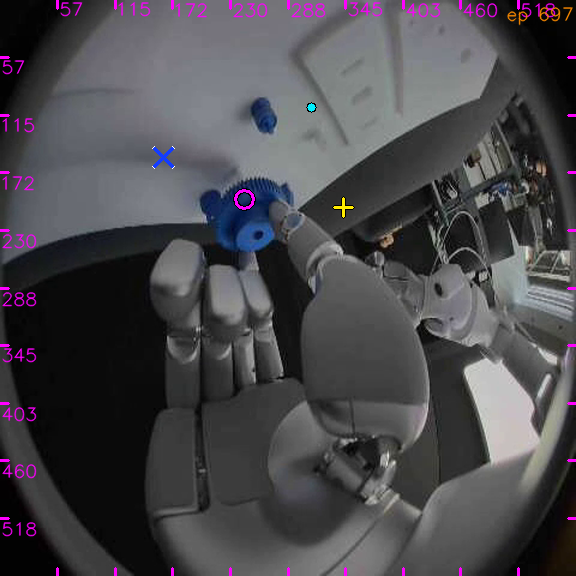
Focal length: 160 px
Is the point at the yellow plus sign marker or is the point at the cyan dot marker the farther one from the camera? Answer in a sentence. Comparing how far the point at the yellow plus sign marker and the point at the cyan dot marker are from the camera, the farther is the point at the yellow plus sign marker.
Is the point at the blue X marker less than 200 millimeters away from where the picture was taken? Yep
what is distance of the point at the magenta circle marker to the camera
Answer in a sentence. The camera depth at the point at the magenta circle marker is 103 millimeters.
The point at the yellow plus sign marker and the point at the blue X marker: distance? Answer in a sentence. Measured in 3D, the distance from the point at the yellow plus sign marker to the point at the blue X marker is 369 millimeters.
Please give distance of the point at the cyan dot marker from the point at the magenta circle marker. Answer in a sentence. The 3D distance between the point at the cyan dot marker and the point at the magenta circle marker comes to 77 millimeters.
